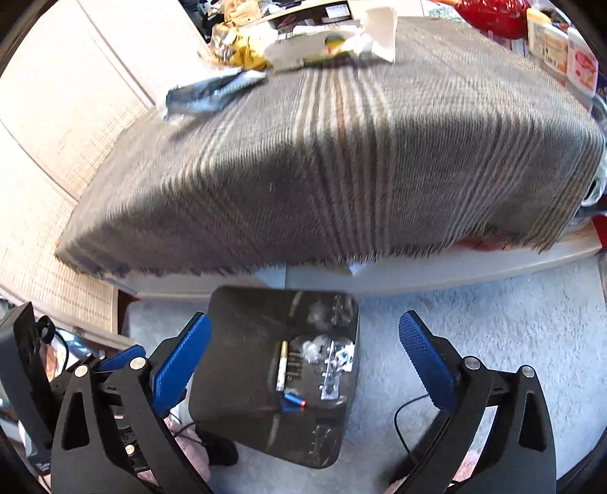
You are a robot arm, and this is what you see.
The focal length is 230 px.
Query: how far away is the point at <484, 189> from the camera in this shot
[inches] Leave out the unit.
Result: 5.4
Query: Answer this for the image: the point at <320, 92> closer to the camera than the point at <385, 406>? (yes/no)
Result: Yes
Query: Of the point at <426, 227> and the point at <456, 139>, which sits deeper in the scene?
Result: point at <426, 227>
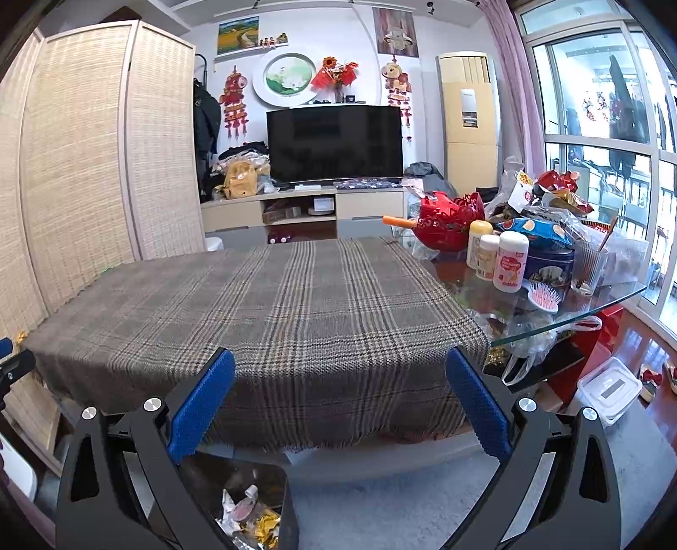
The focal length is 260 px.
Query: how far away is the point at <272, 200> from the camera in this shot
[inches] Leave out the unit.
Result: 67.7
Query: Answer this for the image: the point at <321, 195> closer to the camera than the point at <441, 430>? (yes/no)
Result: No
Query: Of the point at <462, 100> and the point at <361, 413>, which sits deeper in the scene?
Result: point at <462, 100>
